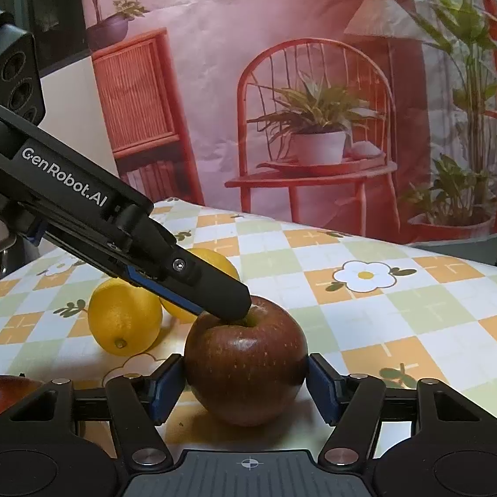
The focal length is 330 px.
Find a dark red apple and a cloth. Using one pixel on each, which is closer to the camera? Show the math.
Dark red apple: pixel (244, 372), depth ≈ 12.1 cm
Cloth: pixel (481, 329), depth ≈ 18.9 cm
Compare the depths: 12.1 < 18.9
Closer: dark red apple
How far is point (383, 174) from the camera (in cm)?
79.6
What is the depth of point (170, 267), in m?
0.126
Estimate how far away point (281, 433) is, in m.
0.158
